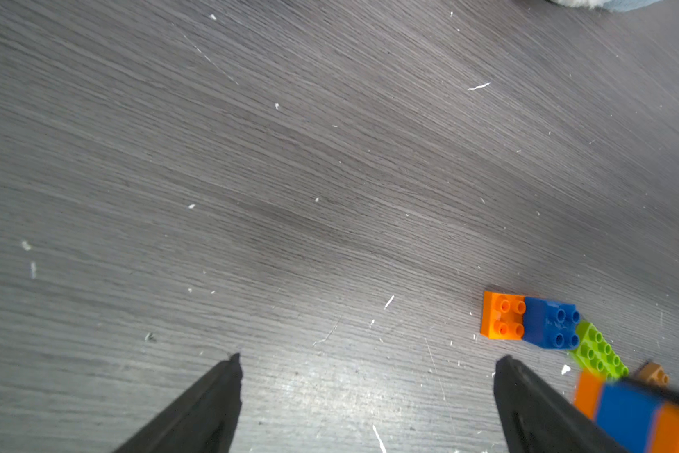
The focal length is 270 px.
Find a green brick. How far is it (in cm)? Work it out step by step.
Position in the image: (600, 353)
Edges: (580, 368), (609, 343)
Size in pixels = √((609 - 580)² + (368 - 343)²) = 38 px
Real size ≈ 3.2 cm
Distance = focal length × real size / size in pixels = 270 × 3.2 / 38 = 22.7 cm
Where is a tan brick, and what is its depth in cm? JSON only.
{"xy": [655, 372], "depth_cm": 27.5}
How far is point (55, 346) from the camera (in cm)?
12.6
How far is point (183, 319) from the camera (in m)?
0.144
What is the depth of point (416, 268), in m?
0.195
